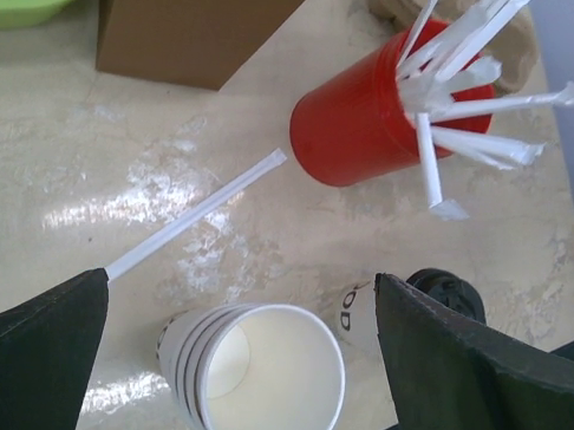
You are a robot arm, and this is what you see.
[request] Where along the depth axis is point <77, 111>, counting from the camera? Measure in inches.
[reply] 15 inches.
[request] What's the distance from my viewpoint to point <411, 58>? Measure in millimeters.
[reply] 329 millimeters.
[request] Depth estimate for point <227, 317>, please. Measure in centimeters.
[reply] 26 centimeters.
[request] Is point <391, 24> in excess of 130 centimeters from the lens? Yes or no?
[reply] No.
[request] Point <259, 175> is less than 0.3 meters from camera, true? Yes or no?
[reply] No.
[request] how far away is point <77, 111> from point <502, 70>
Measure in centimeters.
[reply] 47 centimeters.
